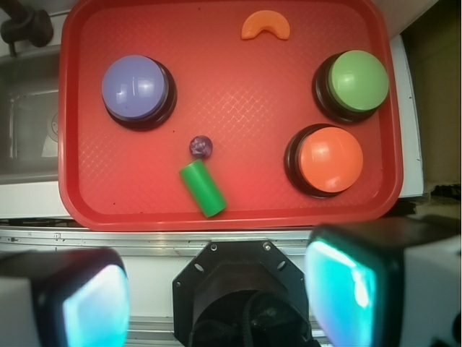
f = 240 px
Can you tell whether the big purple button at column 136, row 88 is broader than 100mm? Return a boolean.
False
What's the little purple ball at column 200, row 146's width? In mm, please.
26
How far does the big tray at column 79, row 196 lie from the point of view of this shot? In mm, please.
281
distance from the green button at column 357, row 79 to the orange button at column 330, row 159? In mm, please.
98
